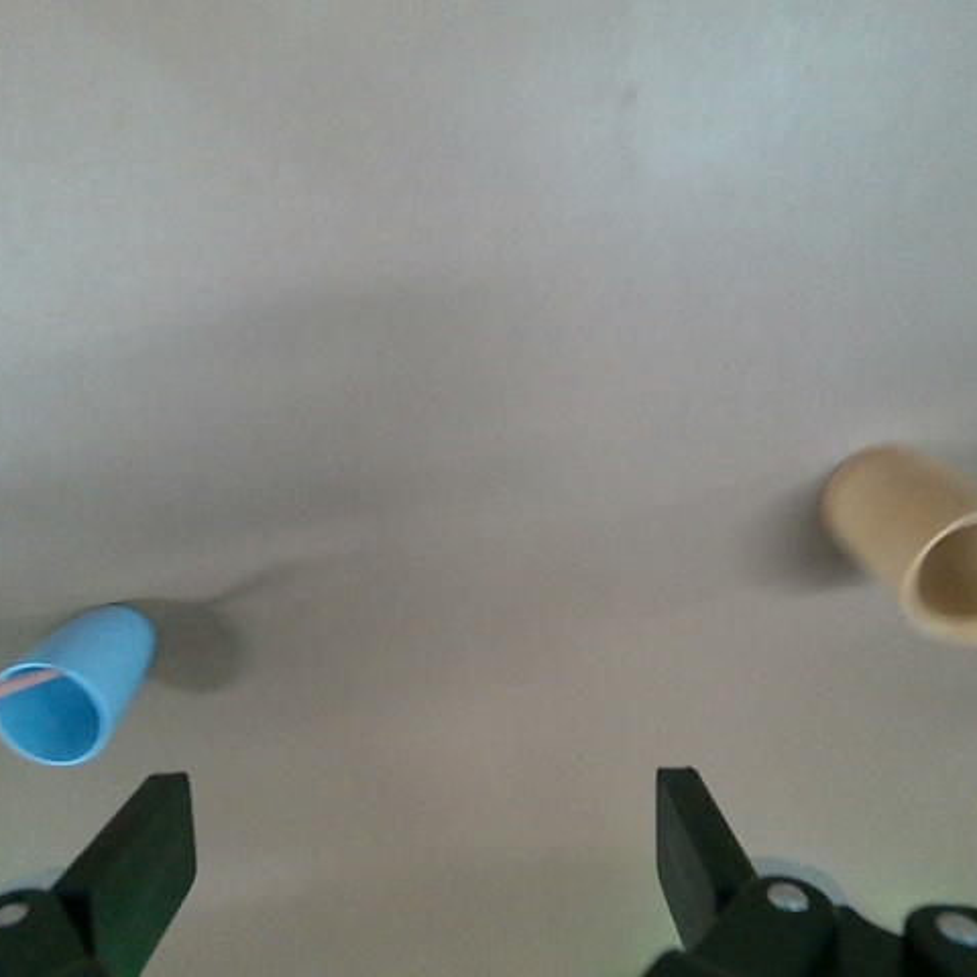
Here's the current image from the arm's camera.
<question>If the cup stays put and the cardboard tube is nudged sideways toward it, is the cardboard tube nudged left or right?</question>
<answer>left</answer>
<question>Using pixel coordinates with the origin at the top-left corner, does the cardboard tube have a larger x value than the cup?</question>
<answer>yes</answer>
